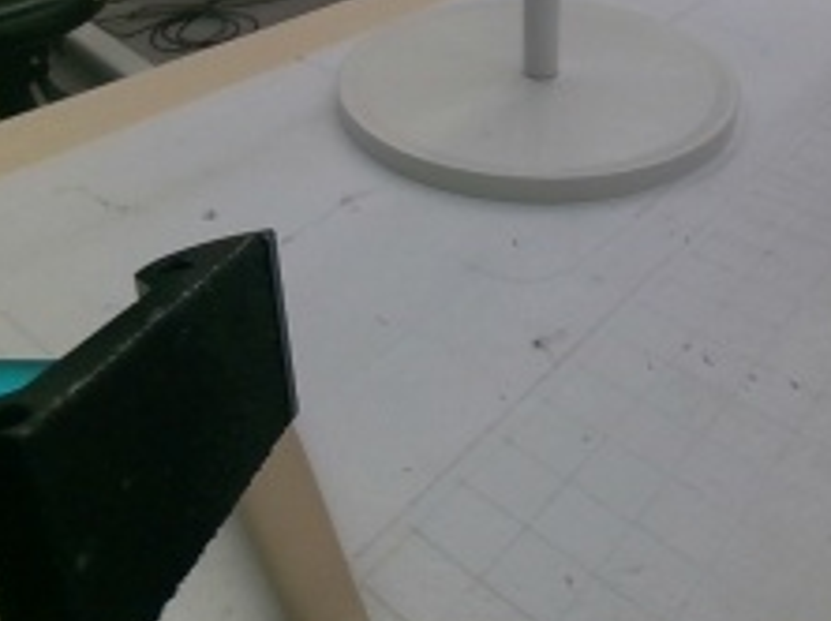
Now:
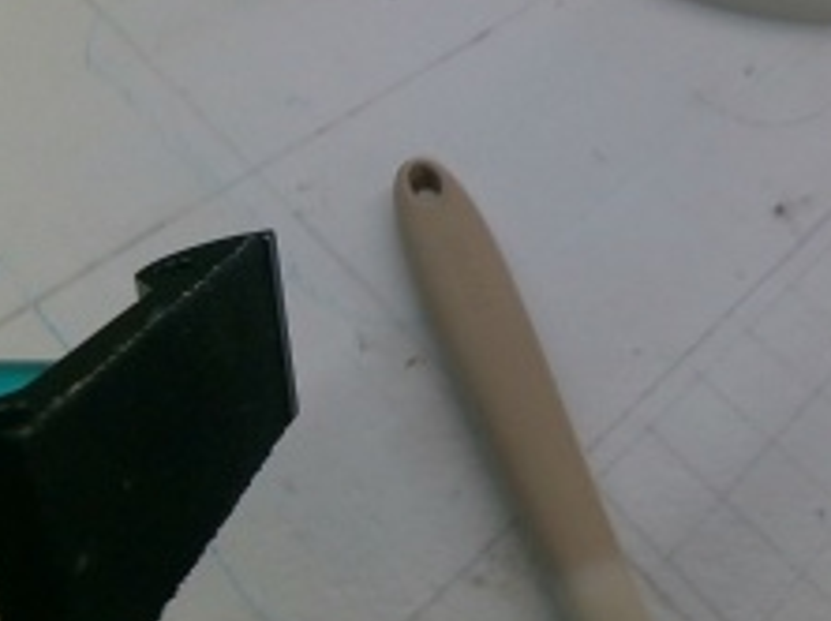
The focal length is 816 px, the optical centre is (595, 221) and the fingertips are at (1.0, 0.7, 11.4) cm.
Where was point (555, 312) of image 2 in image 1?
[334, 447]
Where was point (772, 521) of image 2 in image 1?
[525, 593]
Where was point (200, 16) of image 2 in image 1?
[30, 252]
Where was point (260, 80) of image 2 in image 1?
[78, 295]
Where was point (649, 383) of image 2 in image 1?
[416, 493]
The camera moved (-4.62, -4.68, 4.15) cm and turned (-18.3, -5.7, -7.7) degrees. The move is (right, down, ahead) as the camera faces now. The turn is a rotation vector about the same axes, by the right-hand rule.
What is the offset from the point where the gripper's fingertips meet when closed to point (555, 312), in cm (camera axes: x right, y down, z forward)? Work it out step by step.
Same point in image 1: (334, 447)
Lens distortion: small
With the camera's turn undone = (334, 447) rotated by (18.3, 5.7, 7.7) degrees = (418, 150)
Disparity in y = 150 - 312 = -162 px
Pixels from centre = 150 - 221 = -71 px
Depth = (focal length × move down - pixels from centre × move ahead) / disparity = (816 × (-4.68) - (-71) × 4.15) / (-162) = (-3818.88 - (-294.65)) / (-162) = -3524.23 / (-162) = 21.8 cm
Right of the camera = (x - centre x) × depth / focal length = (555 - 595) × 21.8 / 816 = -1.1 cm
Down from the camera = (y - centre y) × depth / focal length = (312 - 221) × 21.8 / 816 = 2.4 cm
From the fingertips = (right, down, depth) - fingertips = (-1.1, 2.4, 21.8) - (1.0, 0.7, 11.4) = (-2.1, 1.7, 10.4) cm
Between the fingers? no
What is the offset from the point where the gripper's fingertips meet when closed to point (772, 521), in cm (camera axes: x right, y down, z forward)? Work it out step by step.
Same point in image 1: (525, 593)
Lens distortion: small
With the camera's turn undone = (525, 593) rotated by (18.3, 5.7, 7.7) degrees = (581, 303)
Disparity in y = 303 - 521 = -218 px
Pixels from centre = 303 - 221 = 82 px
Depth = (focal length × move down - pixels from centre × move ahead) / disparity = (816 × (-4.68) - 82 × 4.15) / (-218) = (-3818.88 - 340.3) / (-218) = -4159.18 / (-218) = 19.1 cm
Right of the camera = (x - centre x) × depth / focal length = (772 - 595) × 19.1 / 816 = 4.1 cm
Down from the camera = (y - centre y) × depth / focal length = (521 - 221) × 19.1 / 816 = 7.0 cm
From the fingertips = (right, down, depth) - fingertips = (4.1, 7.0, 19.1) - (1.0, 0.7, 11.4) = (3.1, 6.3, 7.7) cm
Between the fingers? no
